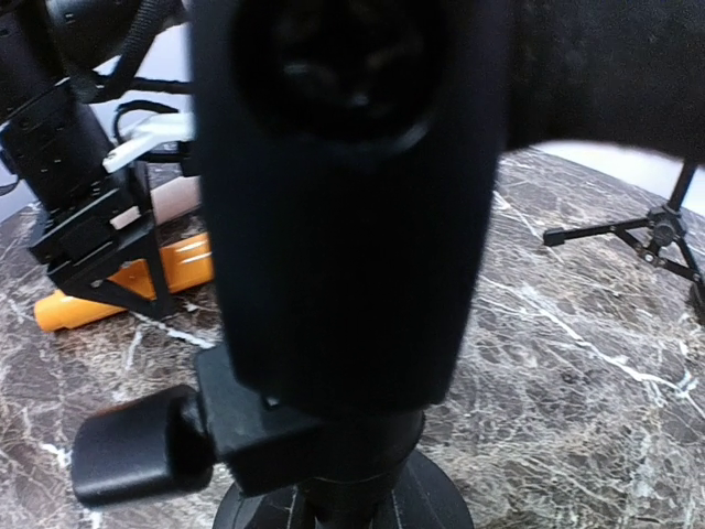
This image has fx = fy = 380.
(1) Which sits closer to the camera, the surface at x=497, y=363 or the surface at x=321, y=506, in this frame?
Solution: surface at x=321, y=506
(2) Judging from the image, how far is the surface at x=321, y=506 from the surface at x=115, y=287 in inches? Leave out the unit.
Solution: 7.3
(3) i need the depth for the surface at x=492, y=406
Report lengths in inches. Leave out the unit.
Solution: 7.5
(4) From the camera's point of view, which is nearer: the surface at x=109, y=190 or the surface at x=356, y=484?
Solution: surface at x=356, y=484
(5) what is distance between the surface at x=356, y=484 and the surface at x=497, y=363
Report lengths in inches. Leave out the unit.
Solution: 7.0
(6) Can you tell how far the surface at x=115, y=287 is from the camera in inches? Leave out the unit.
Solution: 7.8
